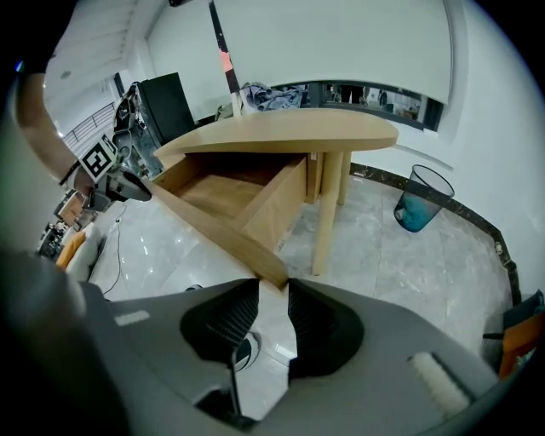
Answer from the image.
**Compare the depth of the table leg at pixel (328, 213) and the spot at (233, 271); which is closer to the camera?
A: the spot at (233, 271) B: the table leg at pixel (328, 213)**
B

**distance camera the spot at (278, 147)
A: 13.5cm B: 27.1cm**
A

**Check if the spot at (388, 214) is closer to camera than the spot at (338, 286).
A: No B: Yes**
A

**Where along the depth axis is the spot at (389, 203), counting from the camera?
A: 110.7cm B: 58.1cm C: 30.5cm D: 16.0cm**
B

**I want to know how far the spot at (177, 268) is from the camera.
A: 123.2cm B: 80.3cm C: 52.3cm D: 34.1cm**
C

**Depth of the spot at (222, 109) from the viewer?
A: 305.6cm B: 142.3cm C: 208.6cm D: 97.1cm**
D

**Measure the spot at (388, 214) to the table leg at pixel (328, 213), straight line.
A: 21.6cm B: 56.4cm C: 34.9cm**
B

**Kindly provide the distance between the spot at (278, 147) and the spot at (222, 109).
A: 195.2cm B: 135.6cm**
B

